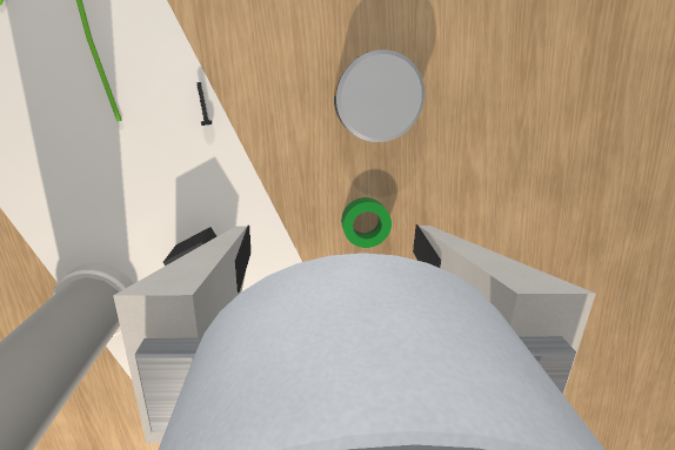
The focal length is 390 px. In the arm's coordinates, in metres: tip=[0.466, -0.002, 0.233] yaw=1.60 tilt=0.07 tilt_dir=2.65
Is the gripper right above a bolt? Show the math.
Bolt: at (201, 100)
Going straight down, the gripper lands at: (308, 146)
Offset right in the image ≈ -0.107 m
Offset up in the image ≈ 0.048 m
Image right, in the arm's axes = (cos(yaw), sin(yaw)) = (cos(1.60), sin(1.60)) = (-0.029, 1.000)
Image up, in the arm's axes = (-sin(yaw), cos(yaw)) = (-1.000, -0.029)
Move = offset right * image right + offset up * image up = -0.107 * (-0.029, 1.000) + 0.048 * (-1.000, -0.029) = (-0.045, -0.108) m
Target = tip + move = (0.466, -0.002) + (-0.045, -0.108) = (0.421, -0.110) m
Length of the move = sqrt((-0.045)^2 + (-0.108)^2) = 0.117 m
Lined up (within 0.02 m)? 0.117 >= 0.02, so no
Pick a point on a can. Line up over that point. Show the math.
Can: at (379, 95)
Going straight down, the gripper lands at: (308, 146)
Offset right in the image ≈ 0.067 m
Offset up in the image ≈ 0.052 m
Image right, in the arm's axes = (cos(yaw), sin(yaw)) = (cos(1.60), sin(1.60)) = (-0.029, 1.000)
Image up, in the arm's axes = (-sin(yaw), cos(yaw)) = (-1.000, -0.029)
Move = offset right * image right + offset up * image up = 0.067 * (-0.029, 1.000) + 0.052 * (-1.000, -0.029) = (-0.054, 0.065) m
Target = tip + move = (0.466, -0.002) + (-0.054, 0.065) = (0.412, 0.063) m
Length of the move = sqrt((-0.054)^2 + 0.065^2) = 0.085 m
Lined up to begin with (within 0.02 m)? 0.085 >= 0.02, so no
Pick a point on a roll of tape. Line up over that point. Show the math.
Roll of tape: at (375, 233)
Going straight down, the gripper lands at: (308, 146)
Offset right in the image ≈ 0.074 m
Offset up in the image ≈ -0.095 m
Image right, in the arm's axes = (cos(yaw), sin(yaw)) = (cos(1.60), sin(1.60)) = (-0.029, 1.000)
Image up, in the arm's axes = (-sin(yaw), cos(yaw)) = (-1.000, -0.029)
Move = offset right * image right + offset up * image up = 0.074 * (-0.029, 1.000) + (-0.095) * (-1.000, -0.029) = (0.093, 0.077) m
Target = tip + move = (0.466, -0.002) + (0.093, 0.077) = (0.559, 0.075) m
Length of the move = sqrt(0.093^2 + 0.077^2) = 0.121 m
Lined up to begin with (within 0.02 m)? 0.121 >= 0.02, so no
